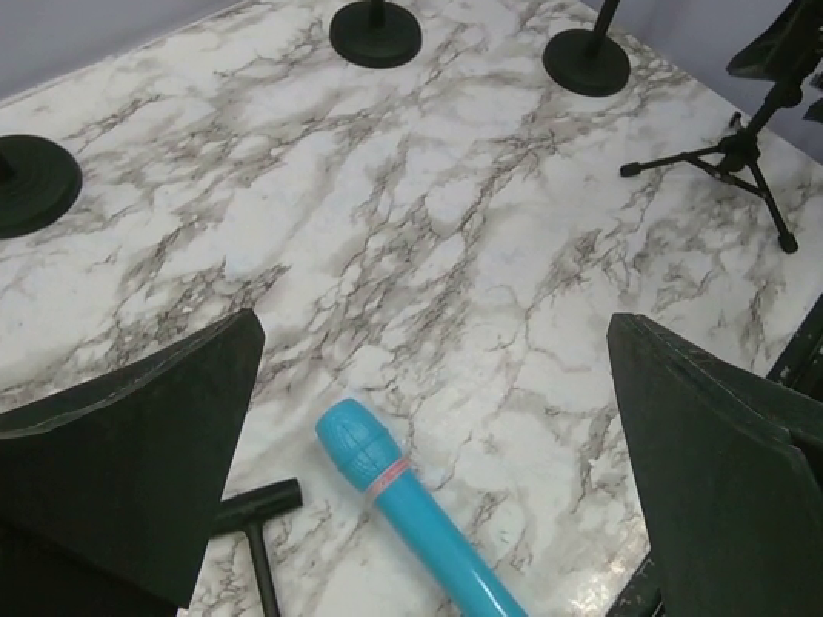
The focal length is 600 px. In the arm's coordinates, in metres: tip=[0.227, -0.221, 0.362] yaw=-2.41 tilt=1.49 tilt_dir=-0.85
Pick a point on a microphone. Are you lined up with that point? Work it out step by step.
Microphone: pixel (362, 448)
Spot straight below the gripper: (387, 555)
Error right in the picture ≈ -0.024 m
Error up in the picture ≈ 0.062 m
Picture right, in the arm's axes = (cos(yaw), sin(yaw)) = (cos(-2.41), sin(-2.41)) = (-0.744, -0.668)
Picture up, in the arm's axes = (-sin(yaw), cos(yaw)) = (0.668, -0.744)
Move = error right * picture right + error up * picture up = -0.024 * (-0.744, -0.668) + 0.062 * (0.668, -0.744) = (0.059, -0.030) m
New position = tip + move = (0.227, -0.221) + (0.059, -0.030) = (0.286, -0.251) m
Length of the move = sqrt(0.059^2 + (-0.030)^2) = 0.066 m
Lined up (within 0.02 m)? 0.066 >= 0.02, so no
